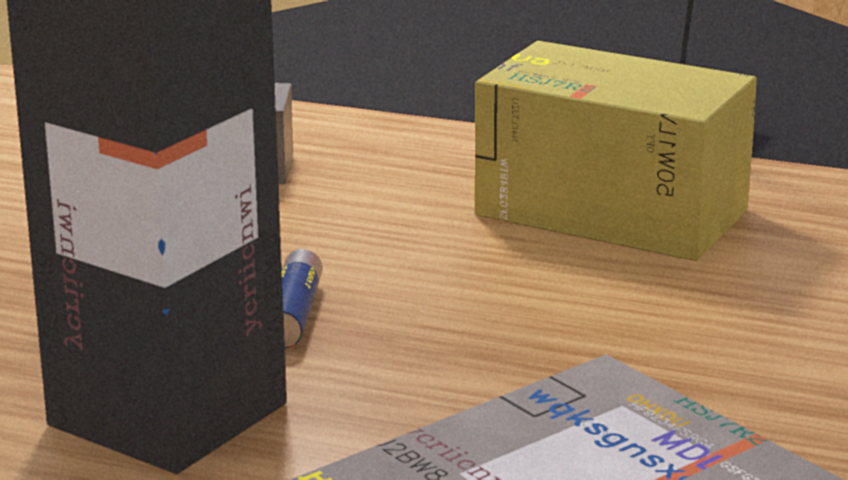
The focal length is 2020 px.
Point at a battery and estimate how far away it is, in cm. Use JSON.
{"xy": [299, 291], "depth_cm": 89.3}
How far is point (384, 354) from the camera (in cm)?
87.4
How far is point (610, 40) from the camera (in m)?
1.258
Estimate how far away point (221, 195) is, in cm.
76.5
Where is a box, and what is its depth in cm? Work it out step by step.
Position in the image: (614, 148)
Edges: (475, 127), (750, 172)
Apparent size = √((750 − 475)² + (172 − 127)²) = 279 px
Real size ≈ 13.8 cm
Depth = focal length × real size ÷ apparent size = 2020 × 13.8 ÷ 279 = 99.9 cm
